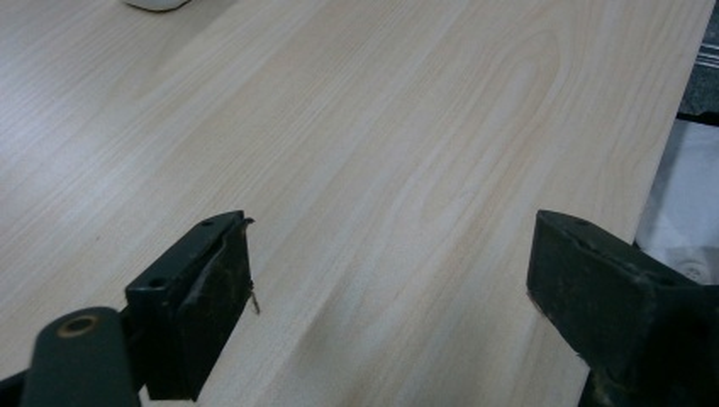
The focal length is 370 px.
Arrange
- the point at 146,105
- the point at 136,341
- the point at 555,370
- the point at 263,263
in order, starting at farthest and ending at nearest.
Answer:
the point at 146,105 → the point at 263,263 → the point at 555,370 → the point at 136,341

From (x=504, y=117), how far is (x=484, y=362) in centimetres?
10.1

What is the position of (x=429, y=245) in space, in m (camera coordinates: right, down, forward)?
(0.026, 0.015, 0.134)

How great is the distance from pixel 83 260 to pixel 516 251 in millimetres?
172

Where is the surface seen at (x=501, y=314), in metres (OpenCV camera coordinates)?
(0.046, 0.036, 0.118)

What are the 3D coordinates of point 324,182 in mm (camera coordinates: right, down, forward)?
(-15, -9, 155)

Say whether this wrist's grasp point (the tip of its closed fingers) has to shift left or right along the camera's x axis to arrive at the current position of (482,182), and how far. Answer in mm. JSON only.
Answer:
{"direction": "right", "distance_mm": 39}

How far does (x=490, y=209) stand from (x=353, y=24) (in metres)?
0.14

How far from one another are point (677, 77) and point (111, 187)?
25.8 centimetres

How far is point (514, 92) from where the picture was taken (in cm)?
16.6

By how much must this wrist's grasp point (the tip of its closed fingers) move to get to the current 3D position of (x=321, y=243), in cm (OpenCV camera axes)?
(-2.4, 0.8, 2.7)

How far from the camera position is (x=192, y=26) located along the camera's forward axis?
233 mm

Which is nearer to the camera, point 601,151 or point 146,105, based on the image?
point 601,151

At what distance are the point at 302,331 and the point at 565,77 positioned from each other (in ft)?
0.52

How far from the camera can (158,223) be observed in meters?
0.16

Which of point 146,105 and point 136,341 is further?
point 146,105

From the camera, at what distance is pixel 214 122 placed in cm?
18.4

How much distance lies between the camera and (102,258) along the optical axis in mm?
152

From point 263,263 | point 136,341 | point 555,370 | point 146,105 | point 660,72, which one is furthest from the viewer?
point 146,105

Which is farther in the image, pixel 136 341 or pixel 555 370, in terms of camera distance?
pixel 555 370

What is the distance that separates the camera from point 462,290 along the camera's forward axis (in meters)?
0.12

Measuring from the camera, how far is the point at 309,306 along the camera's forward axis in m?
0.13

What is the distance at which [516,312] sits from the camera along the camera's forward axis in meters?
0.12

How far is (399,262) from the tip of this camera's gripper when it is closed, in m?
0.02

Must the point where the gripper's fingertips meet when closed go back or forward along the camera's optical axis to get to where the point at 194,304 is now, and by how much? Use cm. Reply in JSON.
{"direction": "back", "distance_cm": 4.5}

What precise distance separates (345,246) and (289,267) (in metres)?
0.02

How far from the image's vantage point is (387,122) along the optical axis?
6.59 inches
